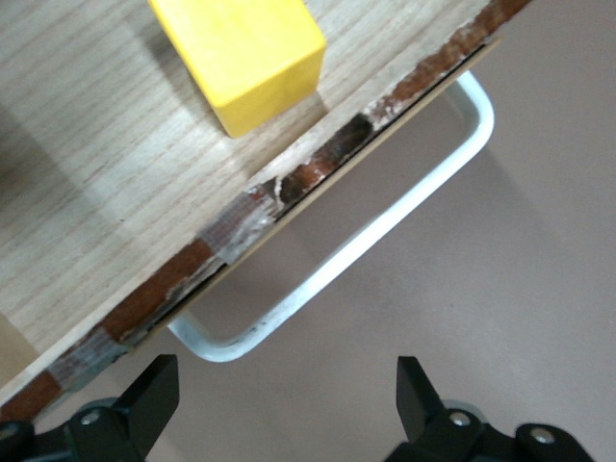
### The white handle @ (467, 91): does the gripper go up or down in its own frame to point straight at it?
up

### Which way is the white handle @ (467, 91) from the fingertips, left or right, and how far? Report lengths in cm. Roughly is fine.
right by 8

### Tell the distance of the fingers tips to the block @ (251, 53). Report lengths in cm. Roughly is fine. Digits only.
13

